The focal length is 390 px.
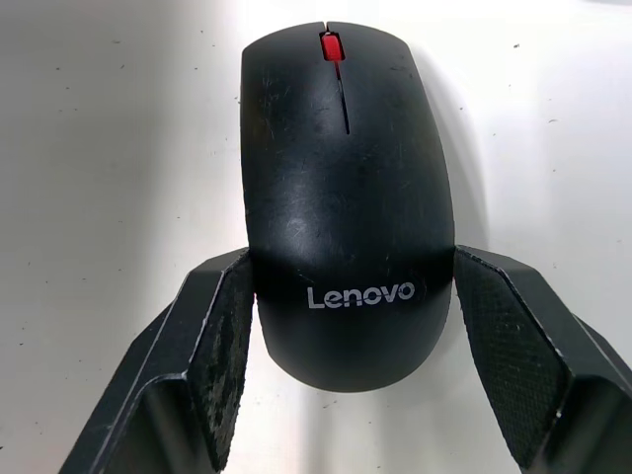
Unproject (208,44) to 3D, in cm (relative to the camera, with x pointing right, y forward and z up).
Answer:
(-4.0, 14.4, 6.9)

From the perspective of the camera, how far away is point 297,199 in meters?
0.091

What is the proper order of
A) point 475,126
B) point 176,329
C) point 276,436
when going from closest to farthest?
point 176,329, point 276,436, point 475,126

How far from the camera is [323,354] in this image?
0.291 ft

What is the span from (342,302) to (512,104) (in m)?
0.106

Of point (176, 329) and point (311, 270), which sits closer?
point (176, 329)

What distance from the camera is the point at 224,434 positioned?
0.219 feet

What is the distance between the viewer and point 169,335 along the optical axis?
6.0 cm

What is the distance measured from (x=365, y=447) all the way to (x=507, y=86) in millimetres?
133

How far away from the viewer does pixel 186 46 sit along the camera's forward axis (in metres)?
0.143

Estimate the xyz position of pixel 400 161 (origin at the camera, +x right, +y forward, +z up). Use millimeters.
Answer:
(20, 95, 17)

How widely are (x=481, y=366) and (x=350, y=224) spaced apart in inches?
1.64

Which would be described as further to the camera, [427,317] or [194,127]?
[194,127]

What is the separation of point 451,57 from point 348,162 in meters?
0.083

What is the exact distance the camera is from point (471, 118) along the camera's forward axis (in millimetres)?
139

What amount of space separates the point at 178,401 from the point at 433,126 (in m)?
0.094

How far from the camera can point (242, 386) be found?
0.263 ft

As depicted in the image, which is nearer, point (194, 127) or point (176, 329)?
point (176, 329)

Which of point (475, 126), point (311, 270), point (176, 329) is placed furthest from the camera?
point (475, 126)

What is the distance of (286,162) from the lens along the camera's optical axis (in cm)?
9.4

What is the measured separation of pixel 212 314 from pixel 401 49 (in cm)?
9.6

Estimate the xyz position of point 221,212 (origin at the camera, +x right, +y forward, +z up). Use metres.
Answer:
(-0.032, 0.129, 0.006)

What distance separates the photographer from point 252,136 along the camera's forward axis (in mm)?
102
